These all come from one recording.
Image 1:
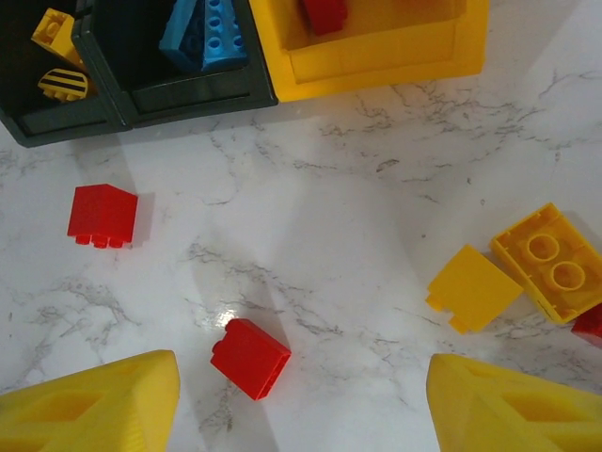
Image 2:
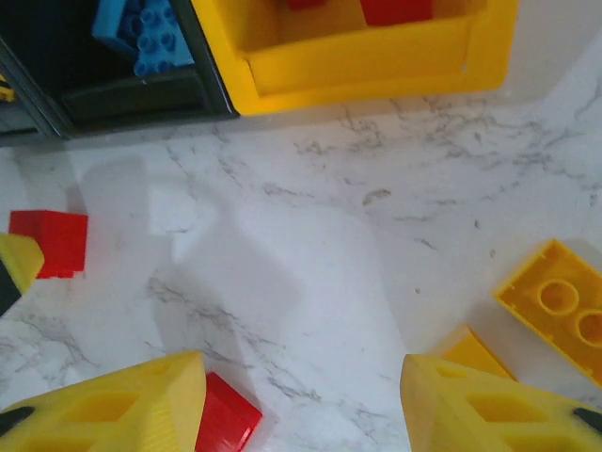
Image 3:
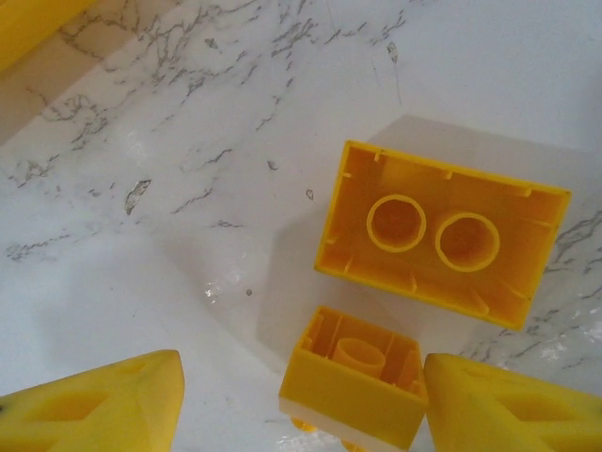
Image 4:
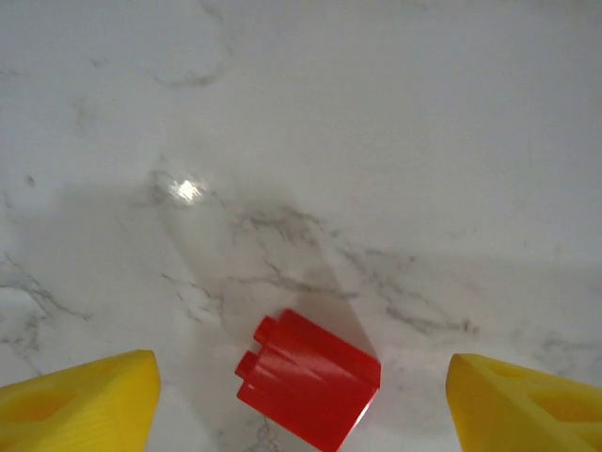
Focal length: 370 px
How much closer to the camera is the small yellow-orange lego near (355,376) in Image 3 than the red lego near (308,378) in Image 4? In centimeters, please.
3.6cm
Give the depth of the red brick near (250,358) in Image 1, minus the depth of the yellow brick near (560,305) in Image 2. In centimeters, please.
7.8cm
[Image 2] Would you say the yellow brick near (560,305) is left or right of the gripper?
right
